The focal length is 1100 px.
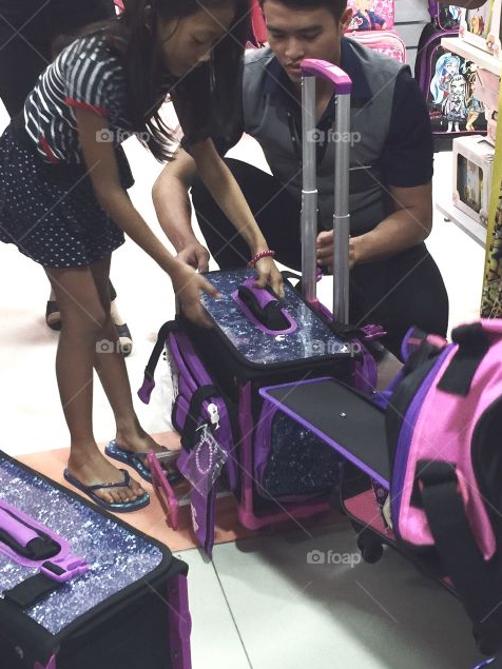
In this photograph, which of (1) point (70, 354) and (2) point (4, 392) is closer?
(1) point (70, 354)

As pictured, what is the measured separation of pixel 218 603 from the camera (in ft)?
7.60

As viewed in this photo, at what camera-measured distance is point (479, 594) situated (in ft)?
4.21

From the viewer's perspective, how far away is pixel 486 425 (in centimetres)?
126

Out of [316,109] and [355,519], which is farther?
[316,109]

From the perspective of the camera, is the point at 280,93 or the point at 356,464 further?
the point at 280,93

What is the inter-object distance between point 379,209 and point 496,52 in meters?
1.35

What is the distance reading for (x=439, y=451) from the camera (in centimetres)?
130

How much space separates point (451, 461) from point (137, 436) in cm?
159

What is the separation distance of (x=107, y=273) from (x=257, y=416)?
2.06 feet

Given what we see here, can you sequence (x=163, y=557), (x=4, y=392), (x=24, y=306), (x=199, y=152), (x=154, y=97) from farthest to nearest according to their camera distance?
(x=24, y=306)
(x=4, y=392)
(x=199, y=152)
(x=154, y=97)
(x=163, y=557)

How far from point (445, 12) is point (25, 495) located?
3.93m

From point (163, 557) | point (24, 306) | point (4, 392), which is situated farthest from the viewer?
point (24, 306)

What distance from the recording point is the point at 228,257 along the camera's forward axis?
2.89m

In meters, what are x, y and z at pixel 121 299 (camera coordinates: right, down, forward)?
(-0.44, -0.12, 3.78)

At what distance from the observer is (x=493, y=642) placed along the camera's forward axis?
1.41m

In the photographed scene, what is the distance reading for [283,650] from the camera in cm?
218

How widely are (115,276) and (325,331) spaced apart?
67.0 inches

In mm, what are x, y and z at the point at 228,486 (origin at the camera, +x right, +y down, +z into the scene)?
(-51, 347, 2539)

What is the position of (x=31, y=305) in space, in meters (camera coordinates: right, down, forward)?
(-0.74, -0.10, 3.73)

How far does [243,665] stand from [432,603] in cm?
41

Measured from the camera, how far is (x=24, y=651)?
165 centimetres

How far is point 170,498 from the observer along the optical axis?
2546 mm
